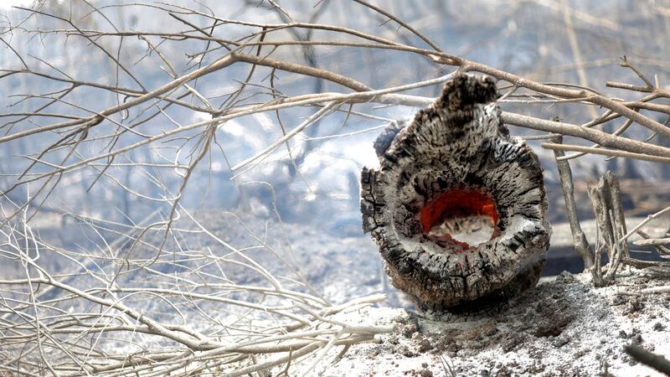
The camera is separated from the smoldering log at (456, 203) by 1.44 meters.
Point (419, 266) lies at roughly 1.37 meters from the camera.
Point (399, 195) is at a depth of 1.38 meters.
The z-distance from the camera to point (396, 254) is 1.38 meters.
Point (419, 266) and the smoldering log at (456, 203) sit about 0.12 meters from each other.
